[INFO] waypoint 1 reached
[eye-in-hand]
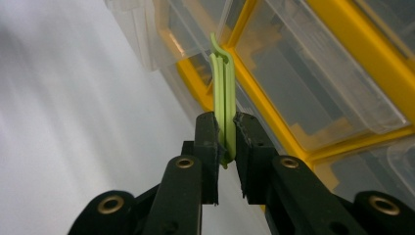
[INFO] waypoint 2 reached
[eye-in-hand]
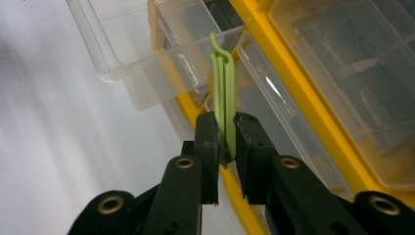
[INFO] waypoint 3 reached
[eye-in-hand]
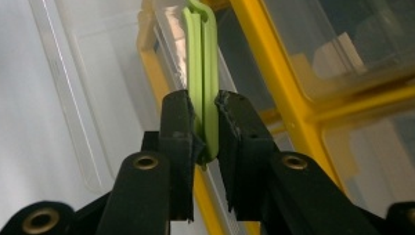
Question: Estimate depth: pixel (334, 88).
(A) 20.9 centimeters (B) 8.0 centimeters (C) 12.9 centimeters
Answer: C

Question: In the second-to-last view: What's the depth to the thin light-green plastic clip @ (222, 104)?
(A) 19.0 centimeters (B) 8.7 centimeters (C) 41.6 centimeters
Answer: B

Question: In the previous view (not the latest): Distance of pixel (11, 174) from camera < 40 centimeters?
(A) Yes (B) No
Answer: A

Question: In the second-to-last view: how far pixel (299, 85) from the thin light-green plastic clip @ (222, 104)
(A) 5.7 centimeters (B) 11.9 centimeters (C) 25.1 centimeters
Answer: A

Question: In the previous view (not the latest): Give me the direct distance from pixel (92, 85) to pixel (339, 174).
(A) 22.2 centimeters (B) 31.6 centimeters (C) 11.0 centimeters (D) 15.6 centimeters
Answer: B

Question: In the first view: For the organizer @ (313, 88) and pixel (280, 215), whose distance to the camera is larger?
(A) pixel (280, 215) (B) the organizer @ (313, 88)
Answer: B

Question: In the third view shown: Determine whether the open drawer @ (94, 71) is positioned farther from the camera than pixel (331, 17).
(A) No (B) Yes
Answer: B

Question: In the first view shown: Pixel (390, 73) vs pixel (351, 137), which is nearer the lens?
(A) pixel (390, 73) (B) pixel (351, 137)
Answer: A

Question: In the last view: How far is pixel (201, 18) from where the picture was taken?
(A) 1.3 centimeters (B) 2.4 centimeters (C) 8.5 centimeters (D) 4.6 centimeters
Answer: C

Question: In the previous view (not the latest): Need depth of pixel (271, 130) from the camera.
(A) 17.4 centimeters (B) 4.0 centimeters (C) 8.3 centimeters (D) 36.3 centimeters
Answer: A

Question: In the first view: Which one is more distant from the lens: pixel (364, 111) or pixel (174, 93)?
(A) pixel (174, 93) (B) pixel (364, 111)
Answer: A

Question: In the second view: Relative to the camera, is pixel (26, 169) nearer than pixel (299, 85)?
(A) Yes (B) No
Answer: B

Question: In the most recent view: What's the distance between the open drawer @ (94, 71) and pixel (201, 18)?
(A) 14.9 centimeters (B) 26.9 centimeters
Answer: B

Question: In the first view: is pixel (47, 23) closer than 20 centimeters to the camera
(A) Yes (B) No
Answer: B

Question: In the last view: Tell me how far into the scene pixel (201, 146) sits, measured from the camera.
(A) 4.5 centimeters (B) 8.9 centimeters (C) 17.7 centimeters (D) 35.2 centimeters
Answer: B

